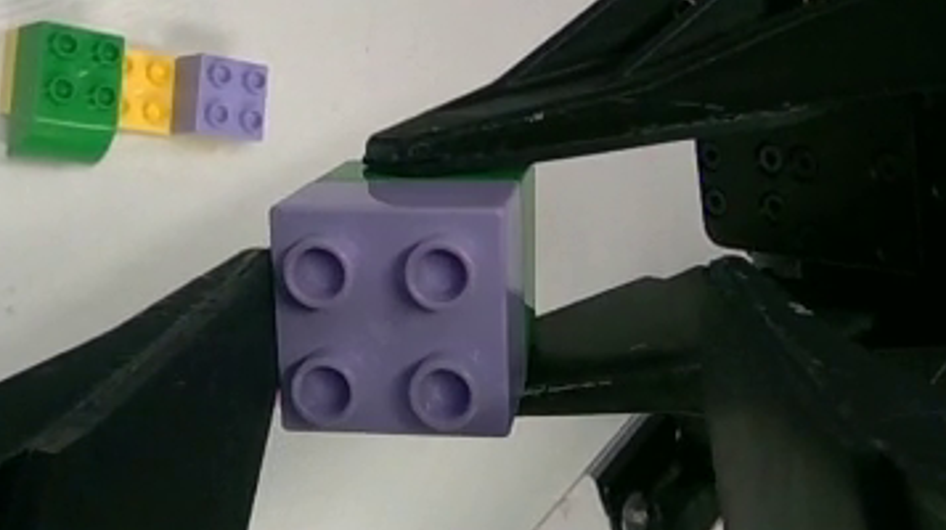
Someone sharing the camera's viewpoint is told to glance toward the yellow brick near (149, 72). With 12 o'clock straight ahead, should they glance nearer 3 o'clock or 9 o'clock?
9 o'clock
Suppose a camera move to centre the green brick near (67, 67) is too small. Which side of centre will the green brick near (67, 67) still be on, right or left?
left
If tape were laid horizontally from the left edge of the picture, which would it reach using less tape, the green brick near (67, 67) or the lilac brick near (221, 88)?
the green brick
